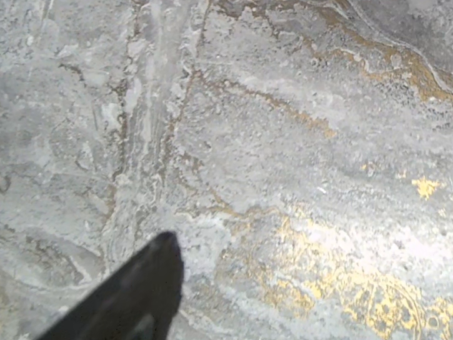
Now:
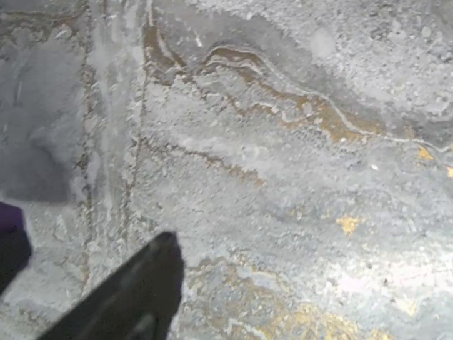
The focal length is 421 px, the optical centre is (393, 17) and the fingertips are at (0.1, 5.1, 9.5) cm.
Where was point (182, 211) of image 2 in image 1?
[233, 153]
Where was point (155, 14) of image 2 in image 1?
out of view
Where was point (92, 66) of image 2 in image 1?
out of view
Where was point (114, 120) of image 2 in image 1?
[165, 47]
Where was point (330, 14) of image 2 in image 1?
out of view
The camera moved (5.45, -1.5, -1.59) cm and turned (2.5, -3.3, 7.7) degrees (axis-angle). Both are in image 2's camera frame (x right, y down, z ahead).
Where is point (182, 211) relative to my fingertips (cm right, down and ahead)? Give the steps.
In image 1: (233, 153)
Lens distortion: small
Corrected for the turn = (233, 153) rotated by (-2.5, 3.3, -7.7) degrees = (278, 189)
Shift in x = 278 - 182 = 96 px
Pixels from centre = 278 - 393 = -115 px
Depth = (focal length · move right - pixels from centre · move ahead) / shift = (421 · 5.45 - (-115) · (-1.59)) / 96 = (2294.45 - 182.85) / 96 = 2111.6 / 96 = 22.0 cm
Right of the camera ≈ -11.1 cm
Down from the camera ≈ 9.5 cm
Offset = (right, down, depth) - fingertips = (-11.1, 9.5, 22.0) - (0.1, 5.1, 9.5) = (-11.2, 4.4, 12.5) cm
Is that point where the fingertips would close? no
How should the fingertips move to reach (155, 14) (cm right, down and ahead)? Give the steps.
In image 1: out of view, so can't triangulate
Depth by eye ≈ 21.6 cm
Right of the camera = (x - centre x) · depth / focal length = (155 - 393) · 21.6 / 421 = -12.2 cm
Down from the camera = (y - centre y) · depth / focal length = (14 - 17) · 21.6 / 421 = -0.2 cm
Offset = (right, down, depth) - fingertips = (-12.2, -0.2, 21.6) - (0.1, 5.1, 9.5) = (-12.3, -5.3, 12.1) cm
Is that point where the fingertips would close? no
